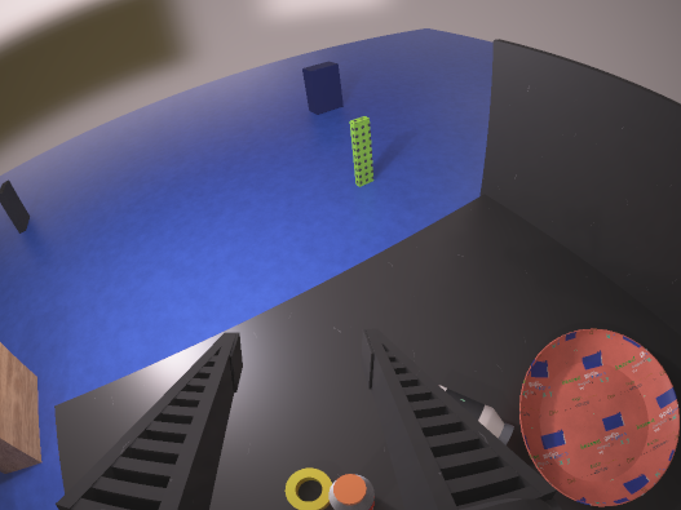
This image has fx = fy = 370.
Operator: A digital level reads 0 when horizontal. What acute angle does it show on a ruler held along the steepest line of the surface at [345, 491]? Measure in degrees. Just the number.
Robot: 0
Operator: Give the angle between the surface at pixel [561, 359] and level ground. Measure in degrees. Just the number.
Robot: 32
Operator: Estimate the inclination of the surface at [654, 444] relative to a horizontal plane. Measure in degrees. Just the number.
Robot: 31
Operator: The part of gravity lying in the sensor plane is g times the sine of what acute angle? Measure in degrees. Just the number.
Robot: 46
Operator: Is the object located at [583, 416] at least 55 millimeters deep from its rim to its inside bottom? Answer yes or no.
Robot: no
